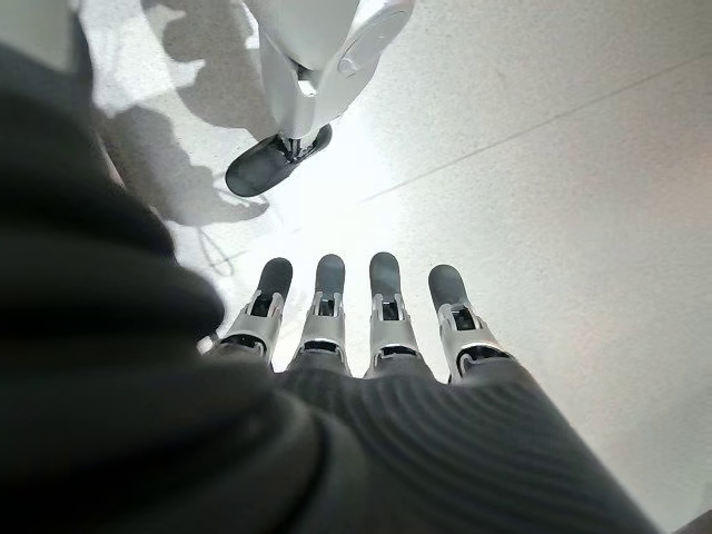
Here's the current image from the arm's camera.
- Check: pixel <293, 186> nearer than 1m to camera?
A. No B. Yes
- B.
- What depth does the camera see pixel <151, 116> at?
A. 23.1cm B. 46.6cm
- B.
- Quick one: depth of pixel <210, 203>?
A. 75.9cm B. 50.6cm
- B.
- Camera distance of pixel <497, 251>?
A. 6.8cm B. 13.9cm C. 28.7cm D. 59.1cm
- D.
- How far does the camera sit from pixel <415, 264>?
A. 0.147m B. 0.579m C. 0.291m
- B.
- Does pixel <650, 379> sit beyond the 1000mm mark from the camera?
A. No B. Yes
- A.
